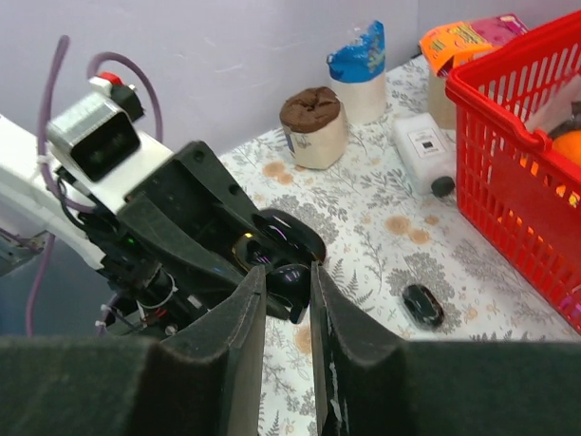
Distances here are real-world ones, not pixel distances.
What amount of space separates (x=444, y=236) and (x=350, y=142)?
0.28m

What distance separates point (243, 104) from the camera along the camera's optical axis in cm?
83.7

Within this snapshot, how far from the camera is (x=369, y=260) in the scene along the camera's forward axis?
0.58 meters

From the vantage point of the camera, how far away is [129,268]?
503 mm

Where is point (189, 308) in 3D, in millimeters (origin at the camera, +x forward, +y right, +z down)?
(589, -160, 143)

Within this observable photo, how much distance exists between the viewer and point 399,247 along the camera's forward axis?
58.9 cm

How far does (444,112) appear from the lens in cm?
70.6

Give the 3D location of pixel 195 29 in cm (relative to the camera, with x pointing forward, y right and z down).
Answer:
(69.2, -17.6, -34.7)

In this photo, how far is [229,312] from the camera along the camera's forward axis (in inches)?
3.72

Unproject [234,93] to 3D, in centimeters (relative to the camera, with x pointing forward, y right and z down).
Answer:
(80.9, -11.9, -26.8)

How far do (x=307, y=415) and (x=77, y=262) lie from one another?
1.747ft

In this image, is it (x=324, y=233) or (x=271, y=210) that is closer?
(x=271, y=210)

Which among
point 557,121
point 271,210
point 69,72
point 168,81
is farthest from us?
point 168,81

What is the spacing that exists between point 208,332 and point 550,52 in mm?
572

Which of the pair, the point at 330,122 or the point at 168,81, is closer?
the point at 330,122

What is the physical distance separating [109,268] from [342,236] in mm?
355

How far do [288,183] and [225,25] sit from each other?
323 mm

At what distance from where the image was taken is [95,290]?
2.201 feet

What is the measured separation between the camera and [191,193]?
26.1cm

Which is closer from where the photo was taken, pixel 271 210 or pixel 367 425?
pixel 367 425

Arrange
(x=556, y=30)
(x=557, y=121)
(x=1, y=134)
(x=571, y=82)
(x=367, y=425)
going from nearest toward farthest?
(x=367, y=425)
(x=1, y=134)
(x=556, y=30)
(x=571, y=82)
(x=557, y=121)

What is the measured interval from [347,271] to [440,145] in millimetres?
276

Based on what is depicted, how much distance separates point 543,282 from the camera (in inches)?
18.53
